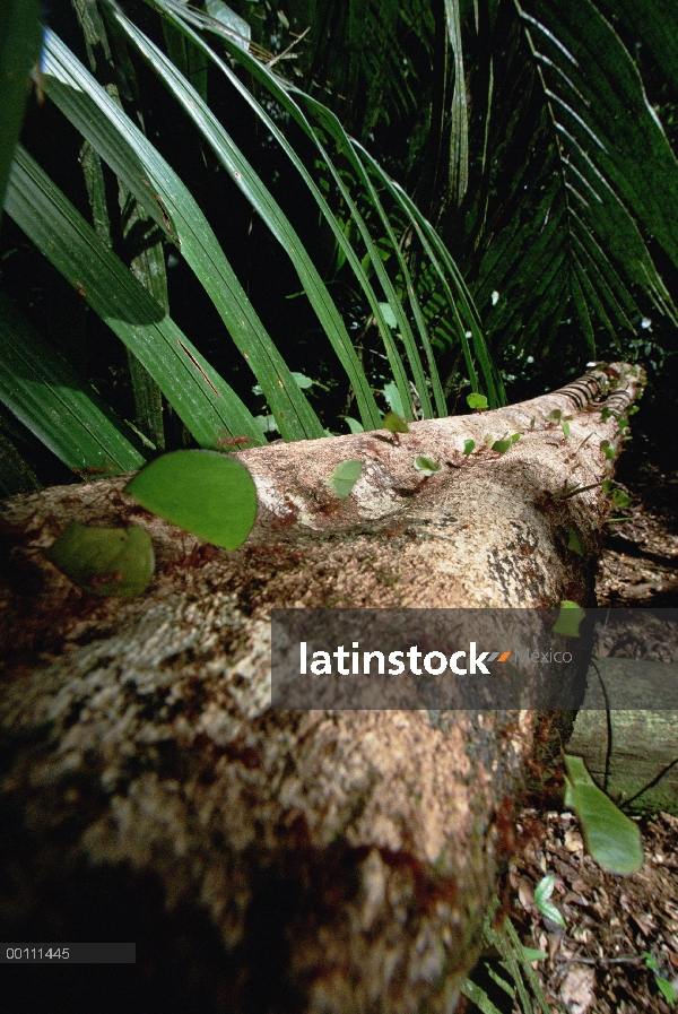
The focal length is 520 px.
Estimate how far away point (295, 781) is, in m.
0.149
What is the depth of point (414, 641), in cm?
19.2
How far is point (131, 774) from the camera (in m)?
0.140
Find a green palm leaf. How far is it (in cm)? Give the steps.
Location: (176, 228)
Opposite edges: (48, 32), (319, 435)
Size in pixels = √((319 - 48)² + (435 - 32)²) = 486 px
True size ≈ 32.0 cm
Distance = focal length · true size / size in pixels = 520 · 32.0 / 486 = 34.2 cm
